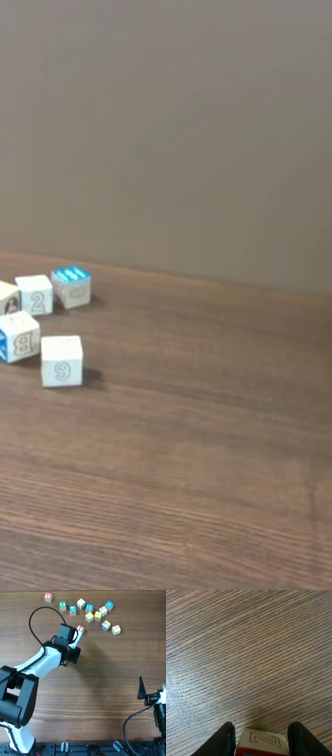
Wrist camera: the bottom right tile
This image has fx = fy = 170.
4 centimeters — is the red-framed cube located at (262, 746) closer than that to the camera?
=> No.
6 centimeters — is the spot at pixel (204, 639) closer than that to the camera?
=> No.
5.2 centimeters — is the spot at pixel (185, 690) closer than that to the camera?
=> No.
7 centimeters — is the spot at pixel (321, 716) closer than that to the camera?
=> No.
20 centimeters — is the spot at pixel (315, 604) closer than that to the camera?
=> Yes.
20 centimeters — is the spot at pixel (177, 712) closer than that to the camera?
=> Yes.
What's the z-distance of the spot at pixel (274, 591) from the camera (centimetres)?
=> 11.8 centimeters.
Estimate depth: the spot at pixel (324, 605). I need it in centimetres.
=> 11.5 centimeters.
